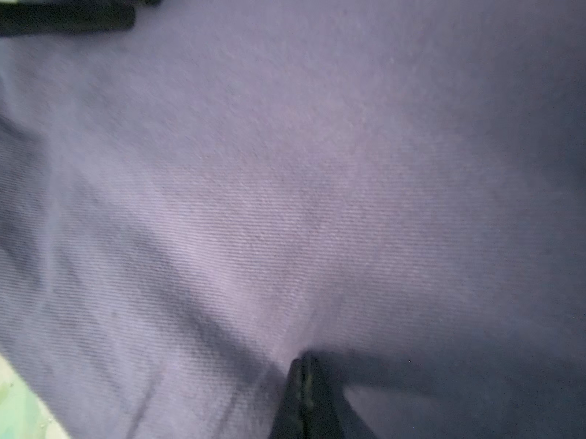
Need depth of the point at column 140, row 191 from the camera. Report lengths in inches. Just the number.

4.1

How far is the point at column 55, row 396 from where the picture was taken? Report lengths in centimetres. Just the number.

10.1

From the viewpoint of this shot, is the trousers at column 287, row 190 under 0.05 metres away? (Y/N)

N

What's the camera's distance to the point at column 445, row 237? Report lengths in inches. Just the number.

3.6

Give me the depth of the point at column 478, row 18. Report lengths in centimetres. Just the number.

9.6

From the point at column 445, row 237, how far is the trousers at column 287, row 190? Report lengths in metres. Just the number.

0.062

